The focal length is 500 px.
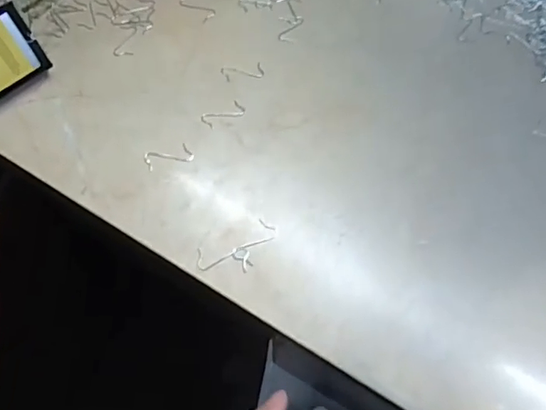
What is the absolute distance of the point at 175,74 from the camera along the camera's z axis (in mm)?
408

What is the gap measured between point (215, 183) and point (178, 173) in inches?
1.12

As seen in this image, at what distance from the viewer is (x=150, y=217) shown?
0.347m

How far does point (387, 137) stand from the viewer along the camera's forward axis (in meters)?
0.413

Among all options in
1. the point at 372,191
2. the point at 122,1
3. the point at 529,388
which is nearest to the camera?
the point at 529,388

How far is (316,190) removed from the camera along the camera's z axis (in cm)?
38.0

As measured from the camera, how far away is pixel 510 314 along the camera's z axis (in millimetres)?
370

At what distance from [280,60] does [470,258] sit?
0.217 m

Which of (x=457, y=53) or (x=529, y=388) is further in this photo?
(x=457, y=53)

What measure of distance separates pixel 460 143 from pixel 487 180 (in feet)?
0.116

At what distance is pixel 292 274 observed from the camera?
34.7cm

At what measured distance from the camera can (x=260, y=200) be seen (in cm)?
36.8

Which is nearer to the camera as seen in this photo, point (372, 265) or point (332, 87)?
point (372, 265)

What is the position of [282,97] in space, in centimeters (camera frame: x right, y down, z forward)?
(0.8, -8.9, 41.5)

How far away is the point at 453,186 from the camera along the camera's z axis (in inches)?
15.88

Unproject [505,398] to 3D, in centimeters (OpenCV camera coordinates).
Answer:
(14.2, 11.8, 33.6)

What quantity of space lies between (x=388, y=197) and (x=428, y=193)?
0.104ft

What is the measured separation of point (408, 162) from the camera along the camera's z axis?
0.408m

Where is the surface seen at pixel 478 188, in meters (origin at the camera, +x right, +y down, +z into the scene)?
(0.157, -0.013, 0.408)

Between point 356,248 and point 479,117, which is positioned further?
point 479,117

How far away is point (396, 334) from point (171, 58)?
276 mm

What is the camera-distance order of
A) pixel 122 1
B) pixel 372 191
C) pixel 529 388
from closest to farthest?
1. pixel 529 388
2. pixel 372 191
3. pixel 122 1

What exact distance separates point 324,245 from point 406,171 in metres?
0.098
